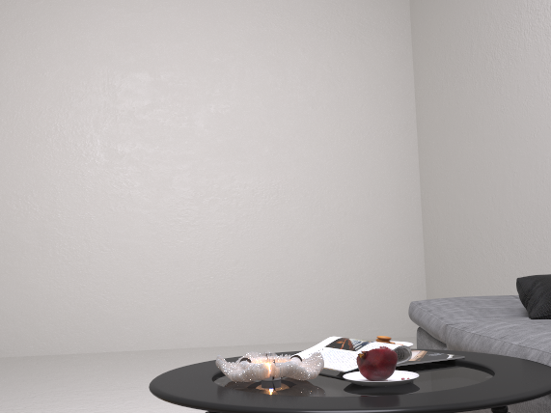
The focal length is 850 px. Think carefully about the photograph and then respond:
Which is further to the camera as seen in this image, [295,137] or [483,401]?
[295,137]

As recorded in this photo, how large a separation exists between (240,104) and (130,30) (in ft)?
3.50

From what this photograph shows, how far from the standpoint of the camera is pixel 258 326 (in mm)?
6796

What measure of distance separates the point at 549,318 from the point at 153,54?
14.9 feet

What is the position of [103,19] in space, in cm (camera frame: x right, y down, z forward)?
(-138, -150, 674)

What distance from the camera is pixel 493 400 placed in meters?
1.64

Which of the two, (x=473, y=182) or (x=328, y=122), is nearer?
(x=473, y=182)

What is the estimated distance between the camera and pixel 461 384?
6.14 ft

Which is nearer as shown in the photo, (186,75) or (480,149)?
(480,149)

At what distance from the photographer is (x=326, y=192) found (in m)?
6.94

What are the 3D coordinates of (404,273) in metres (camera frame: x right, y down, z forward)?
(1.04, 0.54, 7.00)

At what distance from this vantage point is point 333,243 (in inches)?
273

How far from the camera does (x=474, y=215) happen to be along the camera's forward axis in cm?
595

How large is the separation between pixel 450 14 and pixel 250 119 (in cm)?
175

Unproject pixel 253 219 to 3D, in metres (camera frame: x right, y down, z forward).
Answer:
(-0.18, 0.10, 6.84)

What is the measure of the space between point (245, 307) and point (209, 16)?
7.73 ft

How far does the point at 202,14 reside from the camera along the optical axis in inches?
270

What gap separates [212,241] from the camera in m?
6.78

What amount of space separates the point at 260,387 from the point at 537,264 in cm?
349

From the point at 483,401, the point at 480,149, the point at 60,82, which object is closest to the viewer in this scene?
the point at 483,401

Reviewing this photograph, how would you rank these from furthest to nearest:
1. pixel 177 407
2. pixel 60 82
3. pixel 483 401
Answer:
1. pixel 60 82
2. pixel 177 407
3. pixel 483 401

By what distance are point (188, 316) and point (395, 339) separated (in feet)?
5.37

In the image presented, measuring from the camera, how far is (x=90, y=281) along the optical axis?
6618 mm
